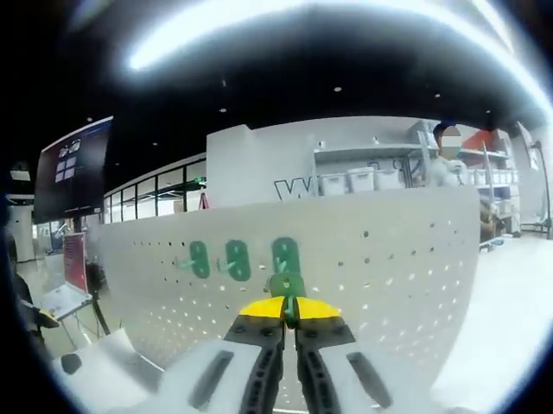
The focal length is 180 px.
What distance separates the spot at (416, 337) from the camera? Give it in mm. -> Maybe 146 mm.
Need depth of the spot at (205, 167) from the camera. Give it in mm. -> I'd say 3575 mm.
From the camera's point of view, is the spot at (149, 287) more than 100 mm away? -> Yes.
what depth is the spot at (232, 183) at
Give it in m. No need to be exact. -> Around 2.71 m.
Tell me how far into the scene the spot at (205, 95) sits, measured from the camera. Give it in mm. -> Roughly 1830 mm from the viewpoint.
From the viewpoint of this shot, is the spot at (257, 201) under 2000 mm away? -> No.
